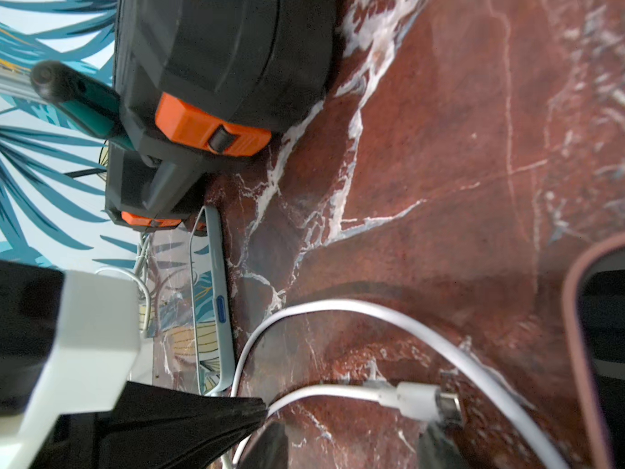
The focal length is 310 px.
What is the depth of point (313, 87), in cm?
14.3
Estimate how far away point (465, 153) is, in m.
0.096
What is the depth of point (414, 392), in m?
0.105
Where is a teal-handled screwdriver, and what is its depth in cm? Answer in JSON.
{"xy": [86, 99], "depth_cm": 16.7}
